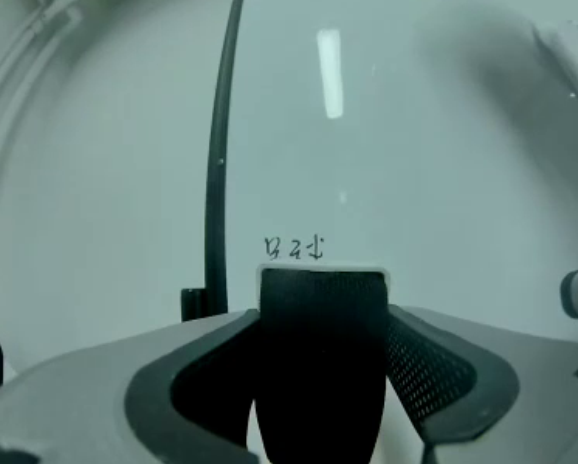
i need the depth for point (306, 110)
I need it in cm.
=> 20.2
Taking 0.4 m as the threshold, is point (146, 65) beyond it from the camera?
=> Yes.
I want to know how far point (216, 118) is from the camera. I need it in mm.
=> 224
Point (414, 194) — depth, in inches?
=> 6.6
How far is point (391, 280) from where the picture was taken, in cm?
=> 16.4
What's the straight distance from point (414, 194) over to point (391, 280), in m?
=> 0.070
